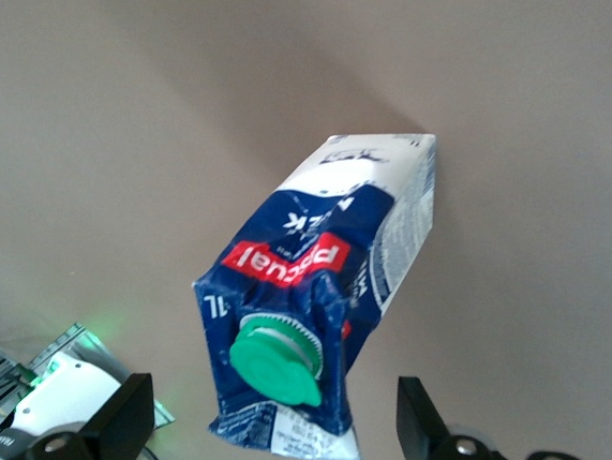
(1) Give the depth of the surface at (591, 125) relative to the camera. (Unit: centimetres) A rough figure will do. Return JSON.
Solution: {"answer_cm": 24}
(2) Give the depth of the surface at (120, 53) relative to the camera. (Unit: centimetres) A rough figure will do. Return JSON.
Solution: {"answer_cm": 33}
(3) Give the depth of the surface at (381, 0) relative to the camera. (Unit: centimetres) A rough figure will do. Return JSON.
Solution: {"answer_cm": 25}
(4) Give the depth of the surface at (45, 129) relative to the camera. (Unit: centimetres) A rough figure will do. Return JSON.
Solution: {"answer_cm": 40}
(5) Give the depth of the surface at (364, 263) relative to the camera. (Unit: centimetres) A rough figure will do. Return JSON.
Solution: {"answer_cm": 16}
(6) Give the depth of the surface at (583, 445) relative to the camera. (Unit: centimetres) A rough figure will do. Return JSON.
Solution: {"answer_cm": 34}
